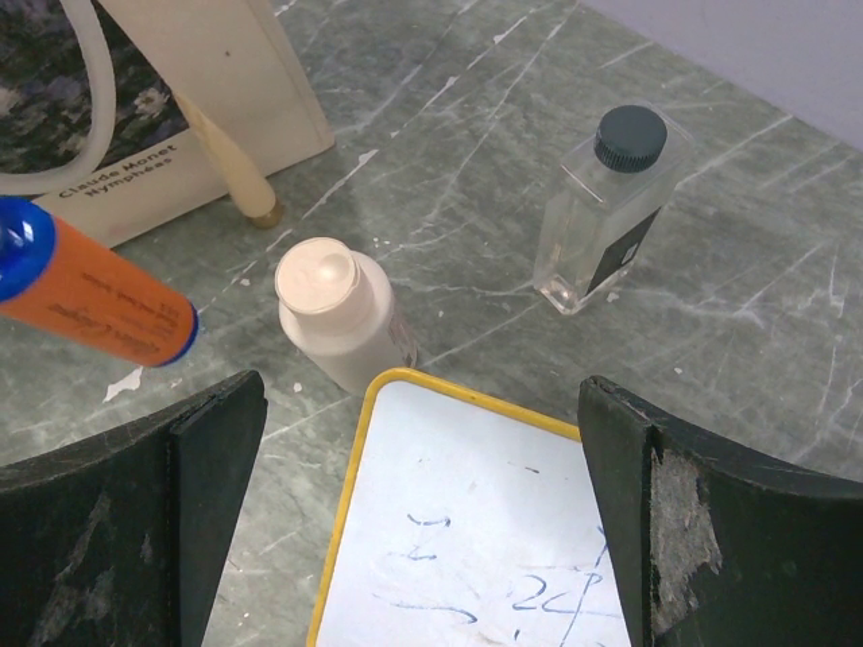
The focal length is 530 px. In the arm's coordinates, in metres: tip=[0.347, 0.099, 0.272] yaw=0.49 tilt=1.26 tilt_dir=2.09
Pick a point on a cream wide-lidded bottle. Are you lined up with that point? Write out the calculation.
Cream wide-lidded bottle: pixel (340, 316)
Spot straight below the gripper: (460, 448)
Offset right in the image: about -0.064 m
Offset up in the image: about 0.069 m
Image right, in the arm's axes = (cos(yaw), sin(yaw)) = (cos(0.49), sin(0.49)) = (0.882, 0.471)
Image up, in the arm's axes = (-sin(yaw), cos(yaw)) = (-0.471, 0.882)
Move = offset right * image right + offset up * image up = -0.064 * (0.882, 0.471) + 0.069 * (-0.471, 0.882) = (-0.089, 0.031) m
Goal = tip + move = (0.347, 0.099) + (-0.089, 0.031) = (0.258, 0.130) m
Distance to move = sqrt((-0.089)^2 + 0.031^2) = 0.094 m
Lined up (within 0.02 m)? 0.094 >= 0.02, so no
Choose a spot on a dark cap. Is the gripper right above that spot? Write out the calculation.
Dark cap: pixel (630, 134)
Spot straight below the gripper: (460, 448)
Offset right in the image: about 0.094 m
Offset up in the image: about 0.154 m
Image right, in the arm's axes = (cos(yaw), sin(yaw)) = (cos(0.49), sin(0.49)) = (0.882, 0.471)
Image up, in the arm's axes = (-sin(yaw), cos(yaw)) = (-0.471, 0.882)
Move = offset right * image right + offset up * image up = 0.094 * (0.882, 0.471) + 0.154 * (-0.471, 0.882) = (0.010, 0.180) m
Goal = tip + move = (0.347, 0.099) + (0.010, 0.180) = (0.357, 0.279) m
Distance to move = sqrt(0.010^2 + 0.180^2) = 0.180 m
Lined up (within 0.02 m)? 0.180 >= 0.02, so no
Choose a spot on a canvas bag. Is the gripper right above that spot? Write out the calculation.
Canvas bag: pixel (223, 53)
Spot straight below the gripper: (460, 448)
Offset right in the image: about -0.180 m
Offset up in the image: about 0.300 m
Image right, in the arm's axes = (cos(yaw), sin(yaw)) = (cos(0.49), sin(0.49)) = (0.882, 0.471)
Image up, in the arm's axes = (-sin(yaw), cos(yaw)) = (-0.471, 0.882)
Move = offset right * image right + offset up * image up = -0.180 * (0.882, 0.471) + 0.300 * (-0.471, 0.882) = (-0.300, 0.180) m
Goal = tip + move = (0.347, 0.099) + (-0.300, 0.180) = (0.047, 0.279) m
Distance to move = sqrt((-0.300)^2 + 0.180^2) = 0.350 m
Lined up (within 0.02 m)? 0.350 >= 0.02, so no
